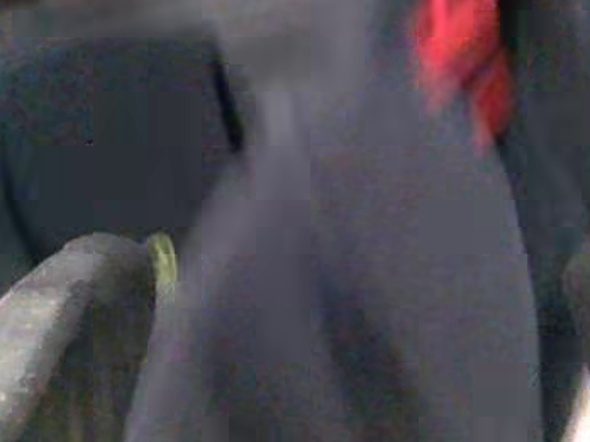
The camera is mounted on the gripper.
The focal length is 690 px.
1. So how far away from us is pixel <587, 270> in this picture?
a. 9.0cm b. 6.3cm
a
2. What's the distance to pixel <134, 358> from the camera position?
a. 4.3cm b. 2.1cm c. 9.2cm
c
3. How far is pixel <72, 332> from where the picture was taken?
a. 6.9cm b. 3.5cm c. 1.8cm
a
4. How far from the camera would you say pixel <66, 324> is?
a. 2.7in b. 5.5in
a
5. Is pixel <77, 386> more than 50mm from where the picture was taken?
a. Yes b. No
a
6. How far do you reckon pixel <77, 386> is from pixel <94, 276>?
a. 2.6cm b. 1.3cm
b
